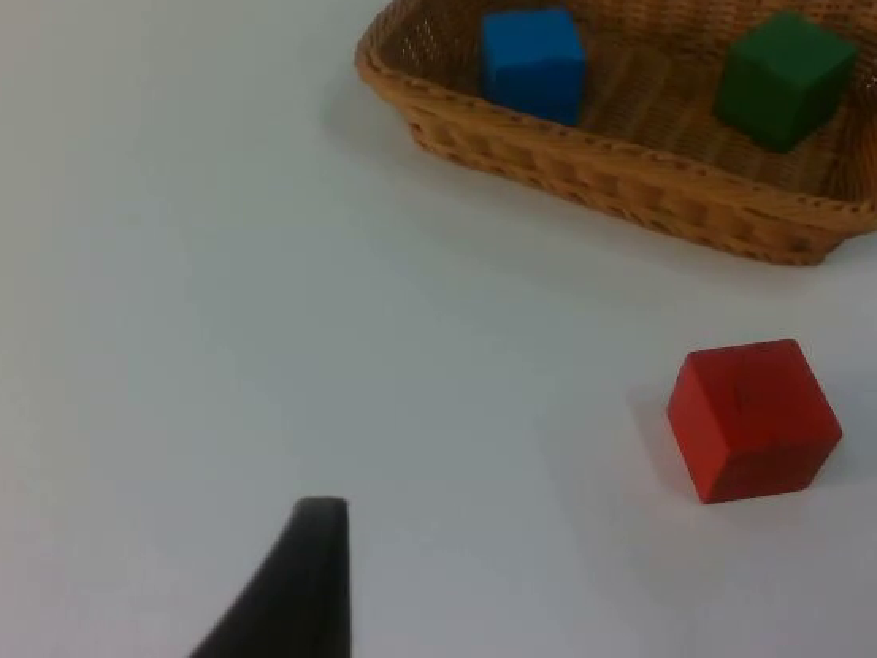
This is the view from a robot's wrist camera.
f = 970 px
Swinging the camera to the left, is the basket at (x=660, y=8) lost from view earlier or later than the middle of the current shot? earlier
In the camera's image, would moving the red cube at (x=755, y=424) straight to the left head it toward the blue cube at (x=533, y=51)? yes
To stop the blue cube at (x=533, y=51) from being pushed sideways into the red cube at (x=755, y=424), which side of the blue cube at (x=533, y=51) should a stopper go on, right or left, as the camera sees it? right
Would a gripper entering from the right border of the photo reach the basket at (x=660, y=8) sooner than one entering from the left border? yes
